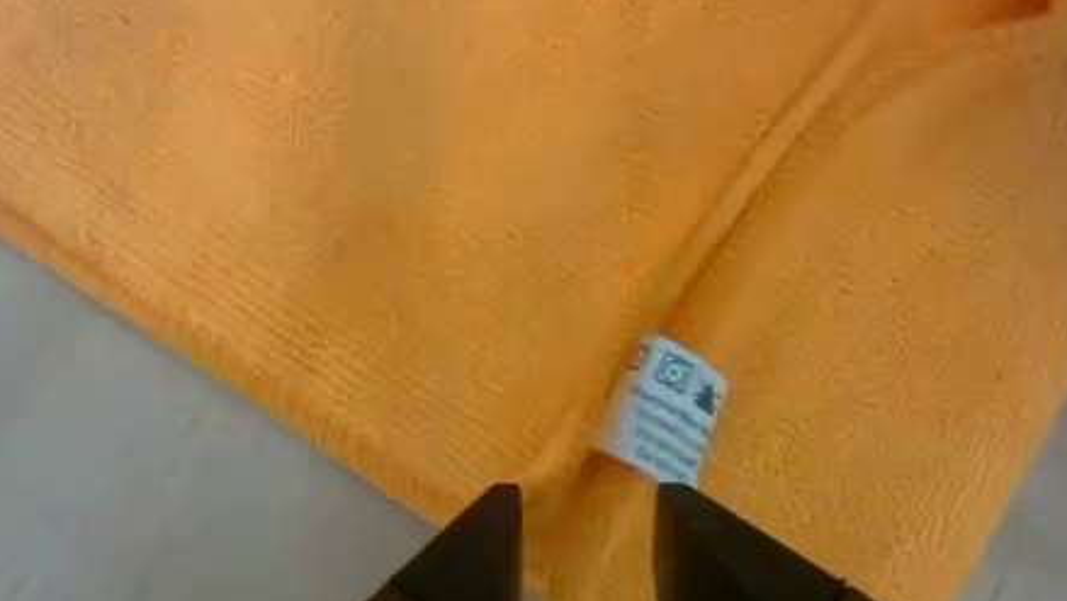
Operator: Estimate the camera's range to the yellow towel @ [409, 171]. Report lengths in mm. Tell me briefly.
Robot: Looking through the camera, the yellow towel @ [409, 171] is about 142mm away.
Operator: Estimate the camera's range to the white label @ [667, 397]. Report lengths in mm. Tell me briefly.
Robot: Looking through the camera, the white label @ [667, 397] is about 124mm away.
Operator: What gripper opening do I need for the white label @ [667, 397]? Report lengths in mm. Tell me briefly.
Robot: For the white label @ [667, 397], the width is 16mm.
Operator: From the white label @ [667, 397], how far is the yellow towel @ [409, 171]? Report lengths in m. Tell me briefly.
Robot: As the crow flies, the white label @ [667, 397] to the yellow towel @ [409, 171] is 0.062m.
